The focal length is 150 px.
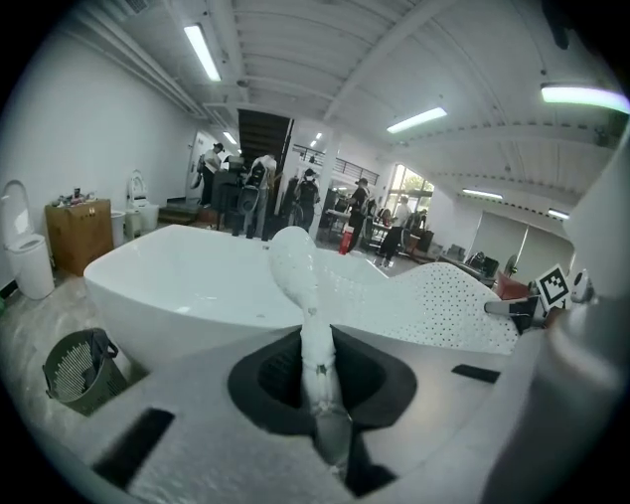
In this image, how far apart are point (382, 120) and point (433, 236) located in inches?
186.37

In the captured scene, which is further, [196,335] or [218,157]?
[218,157]

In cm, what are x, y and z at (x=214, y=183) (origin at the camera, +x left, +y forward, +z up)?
(215.3, 267.7, 146.2)

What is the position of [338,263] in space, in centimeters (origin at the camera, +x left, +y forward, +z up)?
(-16.2, 102.9, -8.3)

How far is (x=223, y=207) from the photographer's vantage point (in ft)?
8.769

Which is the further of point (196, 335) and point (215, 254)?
point (215, 254)

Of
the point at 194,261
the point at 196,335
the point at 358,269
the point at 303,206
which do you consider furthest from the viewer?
the point at 303,206

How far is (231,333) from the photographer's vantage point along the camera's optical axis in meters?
0.336

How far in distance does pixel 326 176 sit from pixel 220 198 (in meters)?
2.265

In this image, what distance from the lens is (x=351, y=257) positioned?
1.086 m

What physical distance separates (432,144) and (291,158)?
331.8 cm

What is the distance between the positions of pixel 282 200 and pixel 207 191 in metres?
1.801

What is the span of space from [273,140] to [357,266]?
13.354 feet

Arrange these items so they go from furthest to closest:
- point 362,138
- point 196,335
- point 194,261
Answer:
point 362,138
point 194,261
point 196,335

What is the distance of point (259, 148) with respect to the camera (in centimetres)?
346.0

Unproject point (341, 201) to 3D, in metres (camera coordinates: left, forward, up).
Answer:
(-0.709, 3.878, 1.369)

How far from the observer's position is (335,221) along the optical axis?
3692 millimetres

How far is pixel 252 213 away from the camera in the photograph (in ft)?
7.606

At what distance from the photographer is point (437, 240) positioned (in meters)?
4.793

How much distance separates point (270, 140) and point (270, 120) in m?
0.575

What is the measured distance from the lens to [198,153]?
127.17 inches

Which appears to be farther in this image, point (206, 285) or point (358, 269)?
point (358, 269)

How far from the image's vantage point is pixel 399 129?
1.903m
